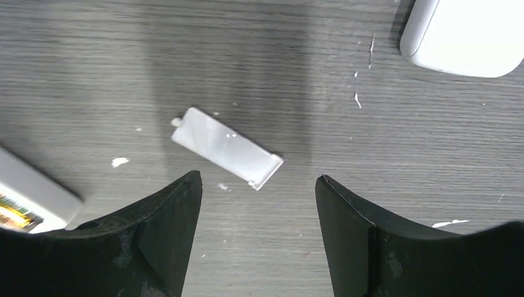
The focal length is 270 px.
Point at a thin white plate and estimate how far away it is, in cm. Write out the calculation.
Position in the image: (201, 134)
Endpoints: (175, 118), (271, 175)
Size in the image = √((271 - 175)² + (175 - 118)²) = 112 px
Real size ≈ 6.7 cm
Depth = focal length × real size / size in the image = 270 × 6.7 / 112 = 16.2 cm
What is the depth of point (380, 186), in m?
0.178
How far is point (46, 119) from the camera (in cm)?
14.5
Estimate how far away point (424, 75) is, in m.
0.140
